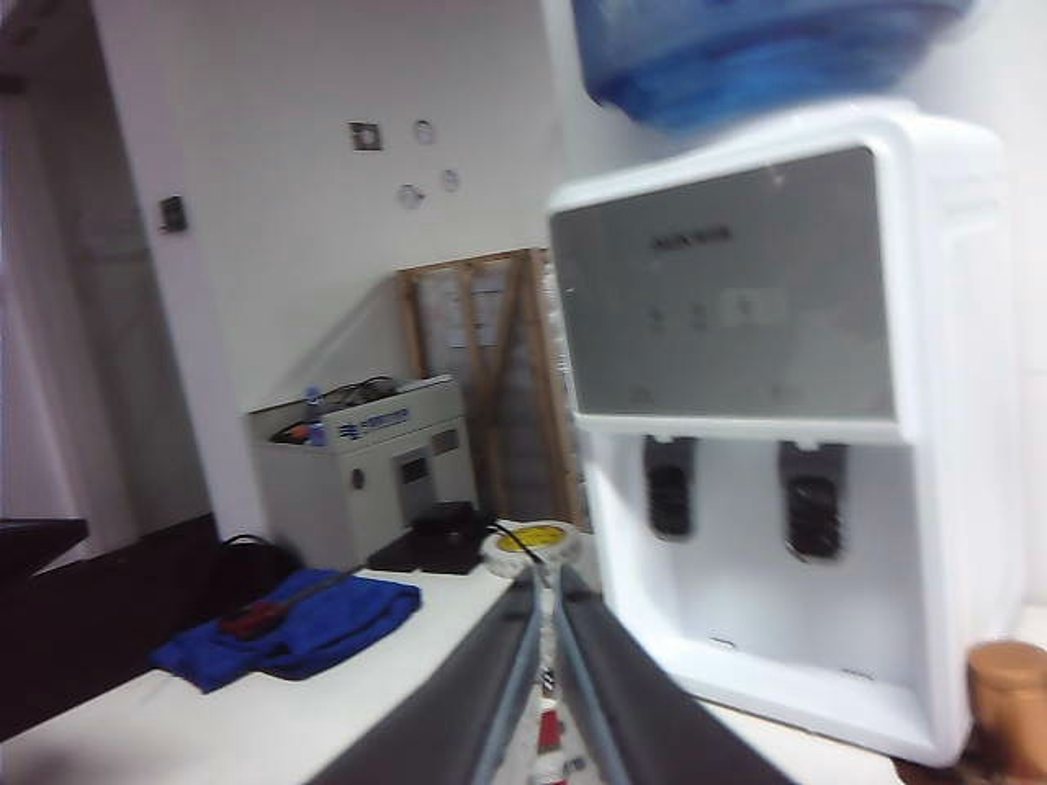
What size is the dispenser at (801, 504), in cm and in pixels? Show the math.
Actual span ≈ 43.1 cm
Edge pixels: (770, 117), (820, 734)
Apparent span = √((820 − 770)² + (734 − 117)²) = 619 px
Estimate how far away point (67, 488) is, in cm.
354.6
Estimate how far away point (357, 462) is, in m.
1.990
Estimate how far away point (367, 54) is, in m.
2.926
